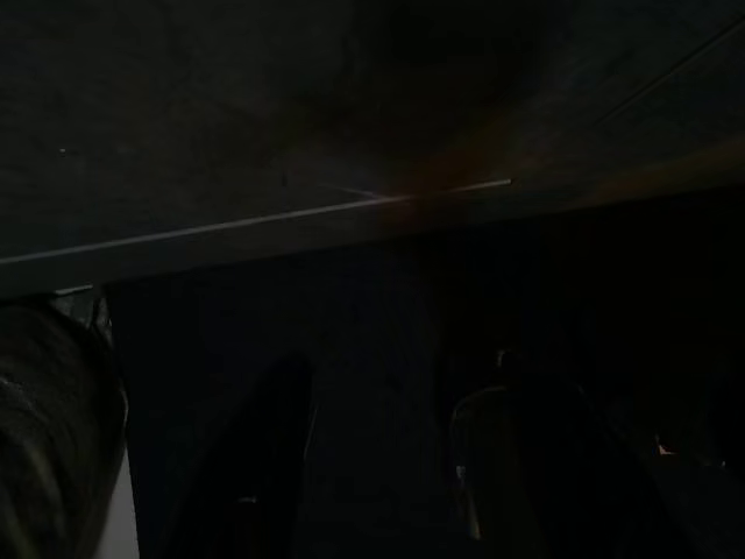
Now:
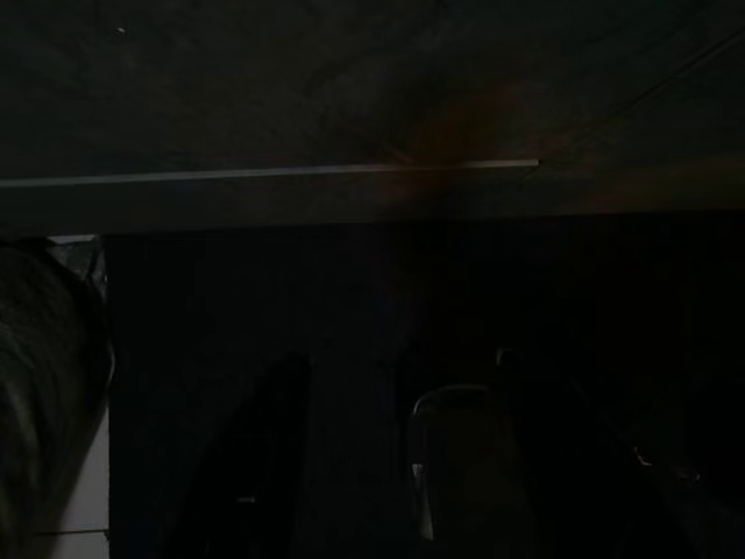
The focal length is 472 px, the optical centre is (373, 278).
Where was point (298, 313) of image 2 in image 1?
[301, 337]
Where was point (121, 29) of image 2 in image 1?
[62, 150]
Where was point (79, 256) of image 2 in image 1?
[82, 305]
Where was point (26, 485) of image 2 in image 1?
[54, 536]
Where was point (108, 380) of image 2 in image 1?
[124, 422]
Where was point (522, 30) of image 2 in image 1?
[453, 97]
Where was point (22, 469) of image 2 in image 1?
[48, 522]
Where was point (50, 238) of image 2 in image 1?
[52, 291]
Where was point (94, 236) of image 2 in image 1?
[93, 285]
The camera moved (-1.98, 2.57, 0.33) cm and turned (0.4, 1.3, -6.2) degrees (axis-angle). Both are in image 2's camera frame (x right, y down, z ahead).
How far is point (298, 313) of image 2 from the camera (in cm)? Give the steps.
In image 1: (301, 337)
Lens distortion: small
Without the rotation = (301, 337) rotated by (-0.4, -1.3, 6.2) degrees = (284, 332)
Shift in y = 332 - 313 = 19 px
Pixels from centre = 332 - 278 = 54 px
Depth = (focal length * move down - pixels from centre * move ahead) / shift = (472 * 2.57 - 54 * 0.33) / 19 = (1213.04 - 17.82) / 19 = 1195.22 / 19 = 62.9 cm
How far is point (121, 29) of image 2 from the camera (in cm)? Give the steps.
In image 1: (62, 150)
Lens distortion: small
Without the rotation = (62, 150) rotated by (-0.4, -1.3, 6.2) degrees = (63, 118)
Shift in y = 118 - 29 = 89 px
Pixels from centre = 118 - 278 = -160 px
Depth = (focal length * move down - pixels from centre * move ahead) / shift = (472 * 2.57 - (-160) * 0.33) / 89 = (1213.04 - (-52.8)) / 89 = 1265.84 / 89 = 14.2 cm
